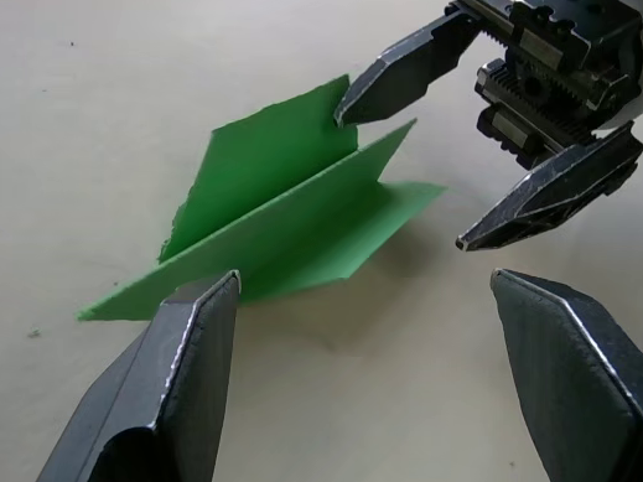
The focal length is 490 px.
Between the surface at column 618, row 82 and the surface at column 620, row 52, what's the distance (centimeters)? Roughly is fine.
1 centimeter.
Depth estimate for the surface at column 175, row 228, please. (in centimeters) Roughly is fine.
14 centimeters.
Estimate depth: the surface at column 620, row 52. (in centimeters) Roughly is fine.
17 centimeters.
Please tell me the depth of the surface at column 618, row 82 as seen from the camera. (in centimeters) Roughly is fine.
17 centimeters.
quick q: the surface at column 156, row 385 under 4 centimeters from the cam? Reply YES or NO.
NO.
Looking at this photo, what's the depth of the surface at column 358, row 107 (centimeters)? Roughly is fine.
19 centimeters.
